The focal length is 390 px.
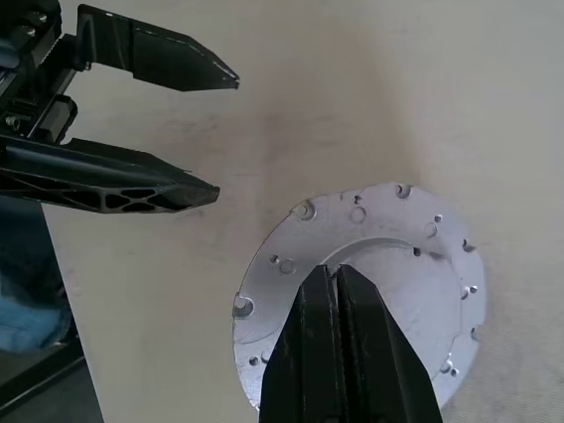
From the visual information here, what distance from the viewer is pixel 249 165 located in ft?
0.858

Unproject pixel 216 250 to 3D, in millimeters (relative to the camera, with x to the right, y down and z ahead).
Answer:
(-37, 23, 229)

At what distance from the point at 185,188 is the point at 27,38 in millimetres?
76

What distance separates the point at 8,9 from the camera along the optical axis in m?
0.148

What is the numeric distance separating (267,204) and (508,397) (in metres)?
0.161

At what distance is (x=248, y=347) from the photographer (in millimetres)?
108

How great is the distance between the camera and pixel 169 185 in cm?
14.3

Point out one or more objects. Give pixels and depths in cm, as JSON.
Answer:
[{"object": "lid", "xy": [412, 291], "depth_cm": 11.9}]

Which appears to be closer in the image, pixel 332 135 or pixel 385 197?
pixel 385 197

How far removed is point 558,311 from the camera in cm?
19.0

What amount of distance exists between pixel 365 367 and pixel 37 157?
0.410 feet

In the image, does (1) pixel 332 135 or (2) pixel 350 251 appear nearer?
(2) pixel 350 251

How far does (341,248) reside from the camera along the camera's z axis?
11.6 centimetres

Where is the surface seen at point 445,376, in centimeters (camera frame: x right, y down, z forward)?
(5.0, 5.1, 11.8)

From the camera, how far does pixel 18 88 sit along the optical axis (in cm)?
13.6

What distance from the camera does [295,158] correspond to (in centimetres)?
26.1

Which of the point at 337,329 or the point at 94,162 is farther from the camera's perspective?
the point at 94,162

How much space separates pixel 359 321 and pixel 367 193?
0.052 m
